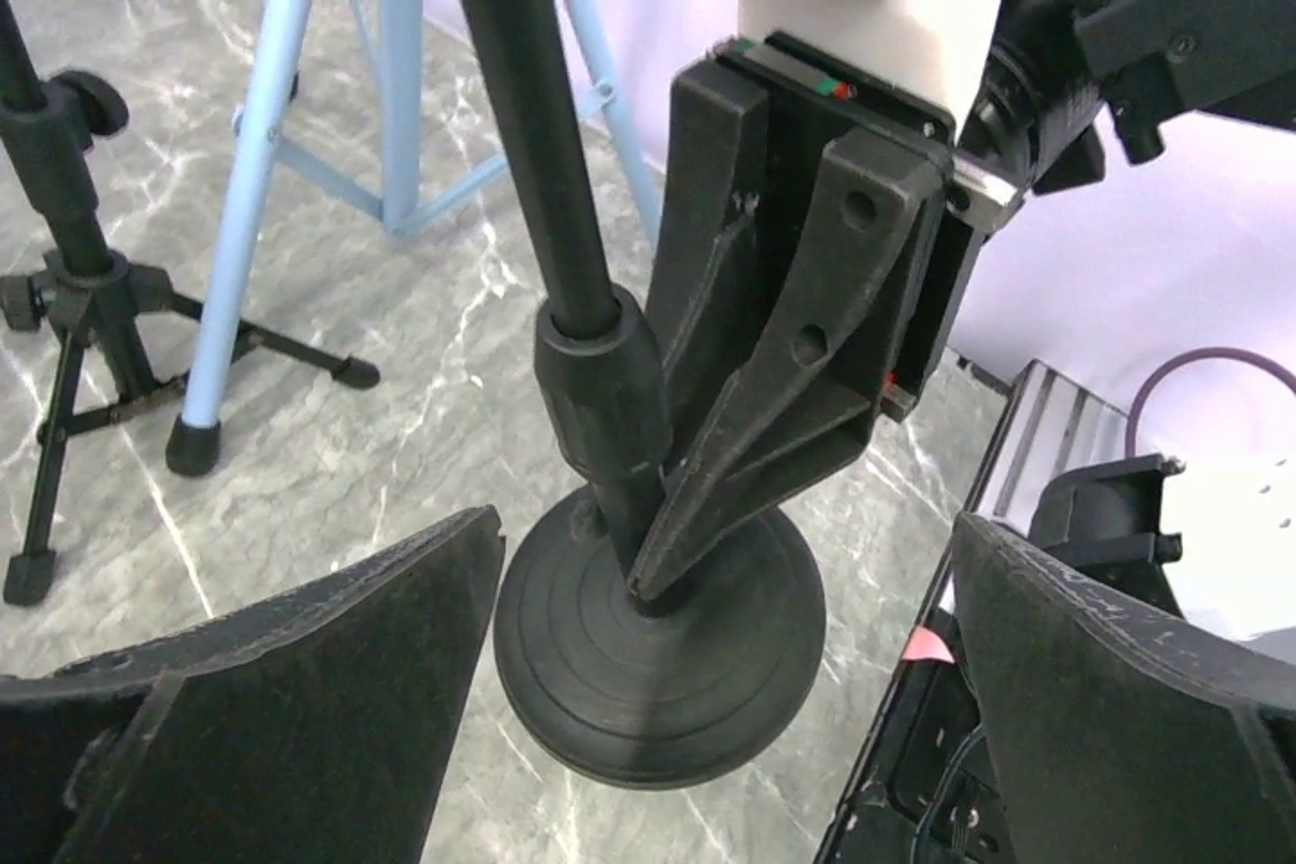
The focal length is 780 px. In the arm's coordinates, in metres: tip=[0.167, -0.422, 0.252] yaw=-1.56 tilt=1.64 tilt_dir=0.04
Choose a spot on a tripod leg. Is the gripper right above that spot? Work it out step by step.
Tripod leg: pixel (35, 585)
Going straight down, the gripper lands at: (602, 742)
Gap right in the picture ≈ -0.209 m
Gap up in the picture ≈ 0.067 m
Picture right, in the arm's axes = (cos(yaw), sin(yaw)) = (cos(-1.56), sin(-1.56)) = (0.011, -1.000)
Picture up, in the arm's axes = (-sin(yaw), cos(yaw)) = (1.000, 0.011)
Move = gap right × picture right + gap up × picture up = -0.209 × (0.011, -1.000) + 0.067 × (1.000, 0.011) = (0.065, 0.210) m
New position = tip + move = (0.167, -0.422) + (0.065, 0.210) = (0.232, -0.212) m
Length of the move = √(0.065² + 0.210²) = 0.220 m
Lined up (within 0.02 m)? 0.220 ≥ 0.02, so no
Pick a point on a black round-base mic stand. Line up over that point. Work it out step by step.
Black round-base mic stand: pixel (659, 679)
Going straight down, the gripper lands at: (602, 742)
Gap right in the picture ≈ 0.012 m
Gap up in the picture ≈ 0.018 m
Picture right, in the arm's axes = (cos(yaw), sin(yaw)) = (cos(-1.56), sin(-1.56)) = (0.011, -1.000)
Picture up, in the arm's axes = (-sin(yaw), cos(yaw)) = (1.000, 0.011)
Move = gap right × picture right + gap up × picture up = 0.012 × (0.011, -1.000) + 0.018 × (1.000, 0.011) = (0.018, -0.012) m
New position = tip + move = (0.167, -0.422) + (0.018, -0.012) = (0.185, -0.434) m
Length of the move = √(0.018² + (-0.012)²) = 0.022 m
Already lined up (within 0.02 m)? 0.022 ≥ 0.02, so no
